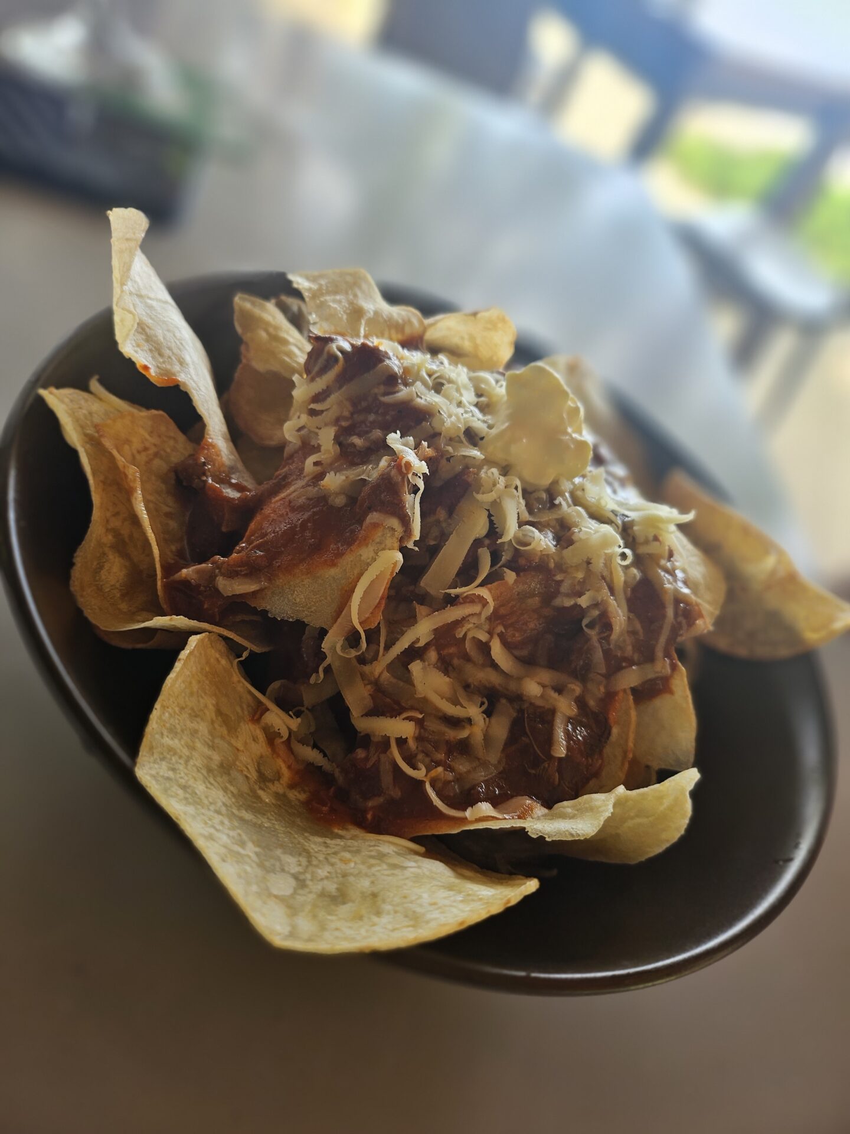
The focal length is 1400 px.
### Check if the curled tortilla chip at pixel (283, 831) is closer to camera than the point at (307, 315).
yes

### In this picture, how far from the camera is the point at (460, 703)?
35.5 centimeters

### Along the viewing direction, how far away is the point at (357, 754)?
34.7 centimeters

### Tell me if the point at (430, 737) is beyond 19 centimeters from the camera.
yes

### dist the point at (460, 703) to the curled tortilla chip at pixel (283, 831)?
5.9 centimeters

